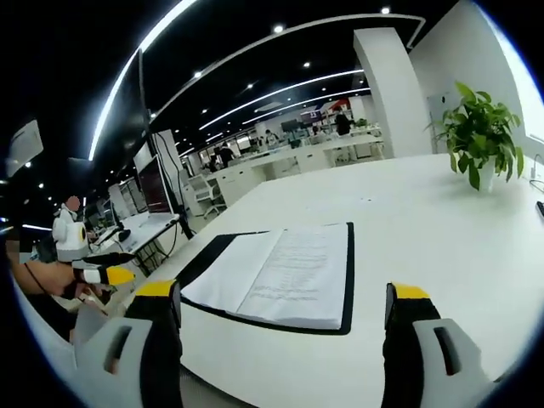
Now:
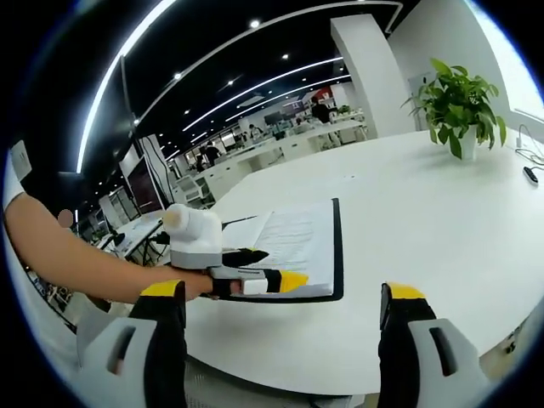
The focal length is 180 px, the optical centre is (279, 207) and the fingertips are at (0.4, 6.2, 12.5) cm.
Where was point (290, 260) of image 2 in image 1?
[300, 287]
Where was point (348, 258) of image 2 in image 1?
[358, 291]
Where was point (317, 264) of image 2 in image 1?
[328, 295]
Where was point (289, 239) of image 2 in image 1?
[300, 263]
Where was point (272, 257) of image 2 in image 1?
[281, 281]
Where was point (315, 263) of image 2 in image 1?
[326, 294]
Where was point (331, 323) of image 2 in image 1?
[336, 356]
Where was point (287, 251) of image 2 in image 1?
[298, 276]
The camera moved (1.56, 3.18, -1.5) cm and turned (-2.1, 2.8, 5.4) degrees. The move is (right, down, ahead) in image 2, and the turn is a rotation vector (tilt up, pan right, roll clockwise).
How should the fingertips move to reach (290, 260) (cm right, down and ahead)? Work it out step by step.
Match in image 1: (300, 287)
Lens distortion: too large to triangulate
Estimated depth ≈ 32.6 cm
Right of the camera ≈ 2.1 cm
Down from the camera ≈ 9.9 cm
Offset = (right, down, depth) - fingertips = (2.1, 9.9, 32.6) - (0.4, 6.2, 12.5) = (1.7, 3.7, 20.1) cm
If I closed now, would that point be between the fingertips? no
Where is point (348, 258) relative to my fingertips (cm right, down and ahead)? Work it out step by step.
Match in image 1: (358, 291)
Lens distortion: too large to triangulate
Estimated depth ≈ 28.8 cm
Right of the camera ≈ 12.0 cm
Down from the camera ≈ 8.9 cm
Offset = (right, down, depth) - fingertips = (12.0, 8.9, 28.8) - (0.4, 6.2, 12.5) = (11.6, 2.7, 16.3) cm
If I closed now, would that point be between the fingertips? no
